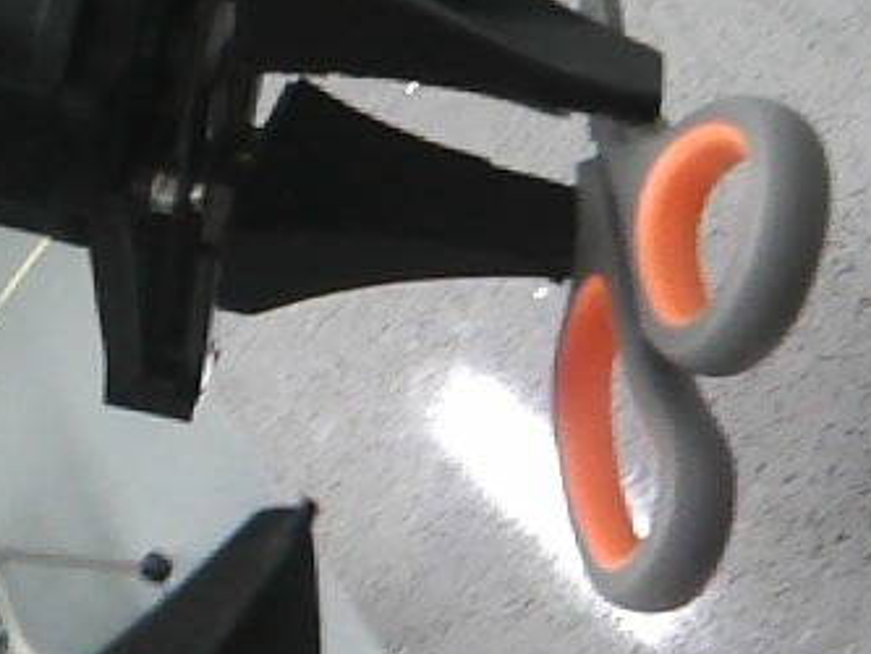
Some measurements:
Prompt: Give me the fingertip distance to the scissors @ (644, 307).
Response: Approximately 74 mm.

